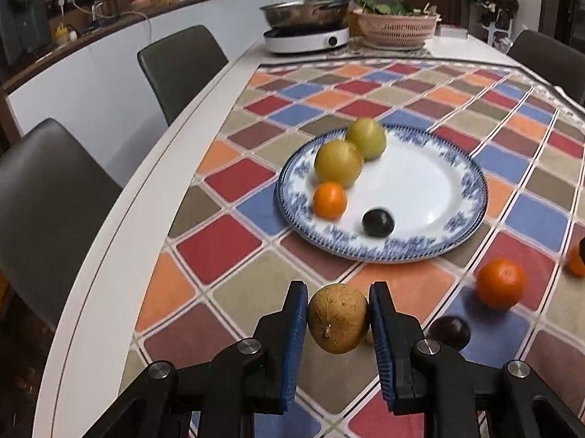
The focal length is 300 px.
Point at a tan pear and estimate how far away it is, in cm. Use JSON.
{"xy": [338, 319], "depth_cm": 10.6}
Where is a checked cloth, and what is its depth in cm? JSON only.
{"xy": [514, 136], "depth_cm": 38.5}
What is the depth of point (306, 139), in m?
0.40
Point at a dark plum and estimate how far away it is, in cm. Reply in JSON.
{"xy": [377, 222], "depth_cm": 24.7}
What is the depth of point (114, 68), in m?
0.77
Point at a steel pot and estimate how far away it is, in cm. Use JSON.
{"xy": [307, 23], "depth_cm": 67.8}
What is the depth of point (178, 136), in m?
0.44
